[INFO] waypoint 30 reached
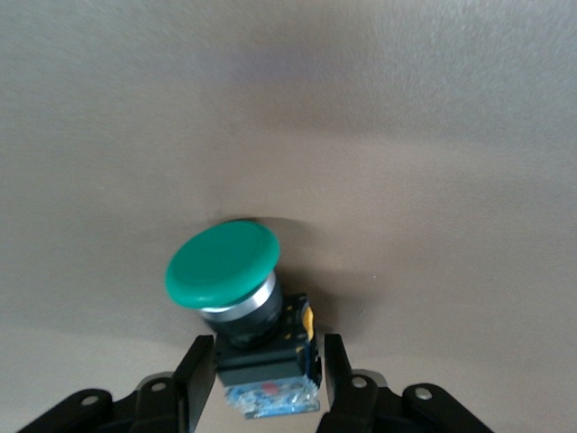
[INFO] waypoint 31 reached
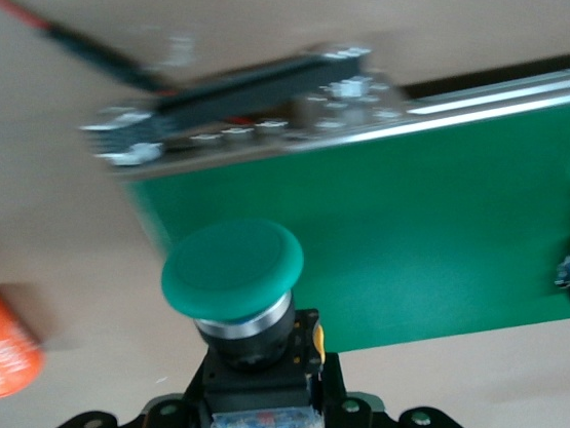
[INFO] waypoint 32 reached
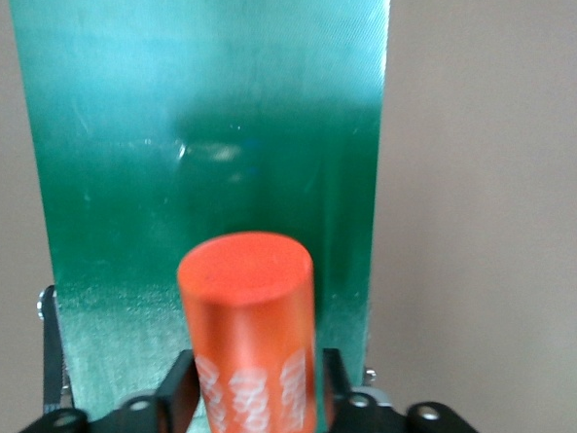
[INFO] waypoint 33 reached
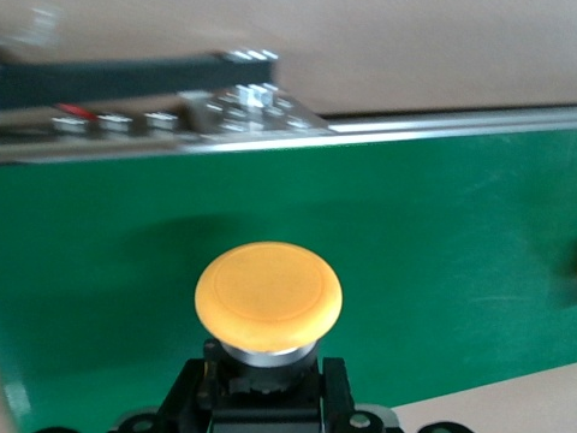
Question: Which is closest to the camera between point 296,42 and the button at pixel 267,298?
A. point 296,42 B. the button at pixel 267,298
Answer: B. the button at pixel 267,298

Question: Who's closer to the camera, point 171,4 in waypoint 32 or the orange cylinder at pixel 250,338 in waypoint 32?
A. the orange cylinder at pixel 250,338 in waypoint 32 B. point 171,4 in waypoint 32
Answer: A. the orange cylinder at pixel 250,338 in waypoint 32

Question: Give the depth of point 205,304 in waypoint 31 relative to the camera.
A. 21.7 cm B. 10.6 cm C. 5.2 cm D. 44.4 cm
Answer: B. 10.6 cm

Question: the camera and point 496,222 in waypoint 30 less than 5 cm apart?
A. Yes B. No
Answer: B. No

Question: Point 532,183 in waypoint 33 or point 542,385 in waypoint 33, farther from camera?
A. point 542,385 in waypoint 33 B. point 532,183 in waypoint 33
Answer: A. point 542,385 in waypoint 33

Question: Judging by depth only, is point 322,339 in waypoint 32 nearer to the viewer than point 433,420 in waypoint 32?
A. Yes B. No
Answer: B. No

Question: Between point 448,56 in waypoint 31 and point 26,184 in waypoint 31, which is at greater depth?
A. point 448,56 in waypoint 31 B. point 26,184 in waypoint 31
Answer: B. point 26,184 in waypoint 31

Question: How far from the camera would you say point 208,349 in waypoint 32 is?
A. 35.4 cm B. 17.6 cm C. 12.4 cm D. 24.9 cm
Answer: C. 12.4 cm

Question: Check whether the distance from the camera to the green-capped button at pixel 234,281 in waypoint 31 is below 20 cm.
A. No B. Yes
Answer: B. Yes

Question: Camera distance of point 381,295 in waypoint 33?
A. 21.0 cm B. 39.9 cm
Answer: A. 21.0 cm

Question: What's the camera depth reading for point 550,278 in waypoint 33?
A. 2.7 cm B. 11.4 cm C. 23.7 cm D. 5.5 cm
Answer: C. 23.7 cm

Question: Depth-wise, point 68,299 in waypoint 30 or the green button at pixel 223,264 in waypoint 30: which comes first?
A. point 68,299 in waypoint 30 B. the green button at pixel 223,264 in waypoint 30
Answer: B. the green button at pixel 223,264 in waypoint 30

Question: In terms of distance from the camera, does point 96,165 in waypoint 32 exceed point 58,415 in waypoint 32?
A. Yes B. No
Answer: A. Yes

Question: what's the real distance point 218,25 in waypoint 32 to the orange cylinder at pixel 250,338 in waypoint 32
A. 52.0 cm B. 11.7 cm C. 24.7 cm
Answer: B. 11.7 cm

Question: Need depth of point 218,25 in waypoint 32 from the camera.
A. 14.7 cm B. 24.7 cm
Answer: A. 14.7 cm

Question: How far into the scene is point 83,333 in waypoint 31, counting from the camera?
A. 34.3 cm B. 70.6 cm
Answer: A. 34.3 cm

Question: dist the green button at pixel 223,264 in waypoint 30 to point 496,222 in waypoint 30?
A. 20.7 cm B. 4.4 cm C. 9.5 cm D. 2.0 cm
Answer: C. 9.5 cm

